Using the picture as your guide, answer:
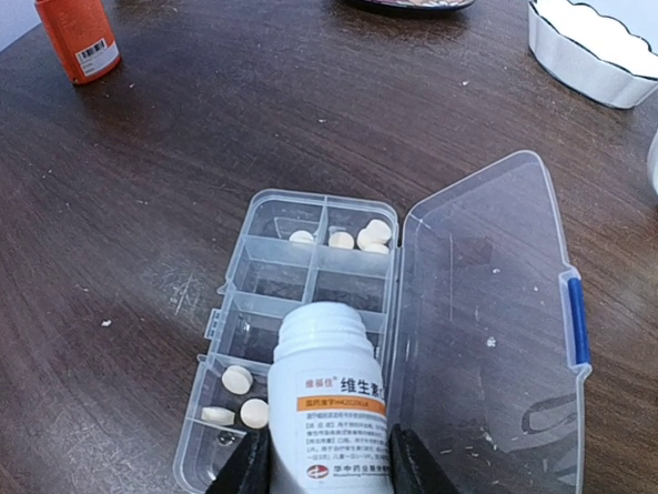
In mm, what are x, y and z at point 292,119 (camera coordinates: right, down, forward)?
(-22, -77, 218)

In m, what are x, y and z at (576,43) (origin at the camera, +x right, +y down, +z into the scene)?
(0.183, -0.149, 0.208)

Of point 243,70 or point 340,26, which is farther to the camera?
point 340,26

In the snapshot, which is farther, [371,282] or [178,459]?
[371,282]

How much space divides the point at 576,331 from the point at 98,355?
18.1 cm

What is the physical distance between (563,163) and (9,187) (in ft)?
1.228

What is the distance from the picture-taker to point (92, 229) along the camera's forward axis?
17.7cm

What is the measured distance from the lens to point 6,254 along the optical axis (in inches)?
6.64

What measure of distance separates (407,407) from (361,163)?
0.412ft

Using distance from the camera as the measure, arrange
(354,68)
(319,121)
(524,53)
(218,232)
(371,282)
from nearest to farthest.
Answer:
(371,282) → (218,232) → (319,121) → (354,68) → (524,53)

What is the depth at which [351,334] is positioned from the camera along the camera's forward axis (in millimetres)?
100

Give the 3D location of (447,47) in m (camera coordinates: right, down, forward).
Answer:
(0.098, -0.164, 0.270)

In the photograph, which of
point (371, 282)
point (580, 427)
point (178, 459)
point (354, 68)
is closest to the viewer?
point (580, 427)

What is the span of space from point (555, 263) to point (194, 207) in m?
0.162

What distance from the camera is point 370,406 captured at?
86 millimetres

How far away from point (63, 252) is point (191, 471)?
0.136 metres

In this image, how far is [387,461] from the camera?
0.265 ft

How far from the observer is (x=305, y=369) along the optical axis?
0.297 feet

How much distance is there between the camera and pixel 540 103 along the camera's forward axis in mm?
234

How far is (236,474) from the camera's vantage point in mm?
69

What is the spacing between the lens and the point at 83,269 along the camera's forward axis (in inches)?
6.48

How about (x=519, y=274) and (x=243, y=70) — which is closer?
(x=519, y=274)

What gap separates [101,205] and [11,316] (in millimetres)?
82
